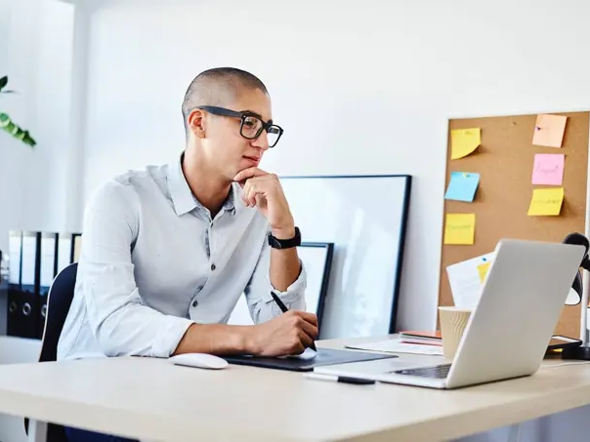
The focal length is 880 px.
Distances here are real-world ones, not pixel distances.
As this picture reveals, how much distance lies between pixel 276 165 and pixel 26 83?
1.15 m

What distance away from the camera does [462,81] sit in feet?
8.30

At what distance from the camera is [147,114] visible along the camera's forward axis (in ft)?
10.5

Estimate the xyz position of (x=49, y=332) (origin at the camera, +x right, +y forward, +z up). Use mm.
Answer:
(-517, 1862, -234)

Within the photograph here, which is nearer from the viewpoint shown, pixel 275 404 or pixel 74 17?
pixel 275 404

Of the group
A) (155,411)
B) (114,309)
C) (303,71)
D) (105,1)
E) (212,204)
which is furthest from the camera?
(105,1)

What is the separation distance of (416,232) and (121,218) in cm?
103

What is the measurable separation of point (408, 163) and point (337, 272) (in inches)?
15.4

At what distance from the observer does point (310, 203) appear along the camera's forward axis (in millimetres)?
2754

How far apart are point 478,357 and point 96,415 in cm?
55

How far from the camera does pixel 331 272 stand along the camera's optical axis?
8.77ft

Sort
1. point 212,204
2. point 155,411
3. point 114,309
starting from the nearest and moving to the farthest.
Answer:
point 155,411
point 114,309
point 212,204

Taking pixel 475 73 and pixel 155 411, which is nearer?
pixel 155 411

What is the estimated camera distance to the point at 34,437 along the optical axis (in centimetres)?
127

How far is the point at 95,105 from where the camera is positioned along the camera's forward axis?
338 centimetres

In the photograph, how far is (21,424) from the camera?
3.03 metres

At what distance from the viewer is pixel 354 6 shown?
2751 millimetres

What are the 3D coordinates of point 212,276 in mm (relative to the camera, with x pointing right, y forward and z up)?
(-182, 1944, -123)

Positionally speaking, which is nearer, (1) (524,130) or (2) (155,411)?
(2) (155,411)

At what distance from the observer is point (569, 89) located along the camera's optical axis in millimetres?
2356

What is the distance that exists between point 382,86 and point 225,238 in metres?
0.93

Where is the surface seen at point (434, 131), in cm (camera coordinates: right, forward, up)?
(41, 257, 26)

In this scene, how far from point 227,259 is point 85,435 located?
530 mm
